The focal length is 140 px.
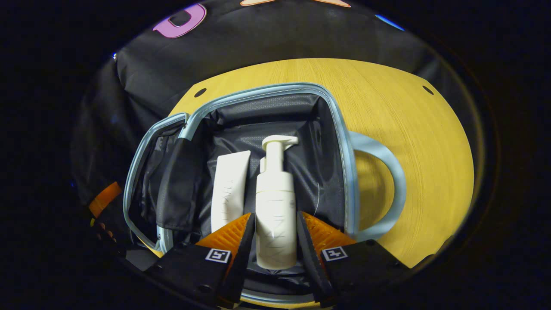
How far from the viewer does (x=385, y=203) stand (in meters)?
0.138

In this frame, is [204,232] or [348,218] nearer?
[348,218]

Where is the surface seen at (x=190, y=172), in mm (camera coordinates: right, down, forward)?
(-128, 22, 181)

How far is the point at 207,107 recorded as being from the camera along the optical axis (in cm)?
19.8

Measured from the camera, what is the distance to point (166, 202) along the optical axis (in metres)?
0.138

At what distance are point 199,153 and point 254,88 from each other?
5.68 inches

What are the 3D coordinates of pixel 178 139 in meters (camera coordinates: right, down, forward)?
(-0.146, -0.034, 0.170)

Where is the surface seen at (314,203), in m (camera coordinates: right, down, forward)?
(0.048, 0.061, 0.155)

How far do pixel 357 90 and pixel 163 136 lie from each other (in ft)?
1.688

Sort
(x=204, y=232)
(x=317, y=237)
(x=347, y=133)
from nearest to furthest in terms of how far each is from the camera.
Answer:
1. (x=317, y=237)
2. (x=347, y=133)
3. (x=204, y=232)

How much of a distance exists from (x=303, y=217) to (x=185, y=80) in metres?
0.729

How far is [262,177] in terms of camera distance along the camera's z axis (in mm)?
141

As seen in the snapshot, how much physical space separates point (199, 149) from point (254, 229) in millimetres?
163

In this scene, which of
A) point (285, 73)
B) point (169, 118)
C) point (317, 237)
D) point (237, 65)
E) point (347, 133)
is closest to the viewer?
point (317, 237)

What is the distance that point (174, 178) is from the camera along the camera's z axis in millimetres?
154

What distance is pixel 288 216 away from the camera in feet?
0.391

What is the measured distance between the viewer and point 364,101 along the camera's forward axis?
0.222m

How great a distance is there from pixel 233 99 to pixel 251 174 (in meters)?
0.136

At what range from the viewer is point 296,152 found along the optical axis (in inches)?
7.31

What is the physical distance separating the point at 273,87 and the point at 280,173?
0.456 feet

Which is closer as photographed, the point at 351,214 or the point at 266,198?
the point at 351,214

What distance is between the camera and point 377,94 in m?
0.222

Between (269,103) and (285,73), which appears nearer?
(269,103)
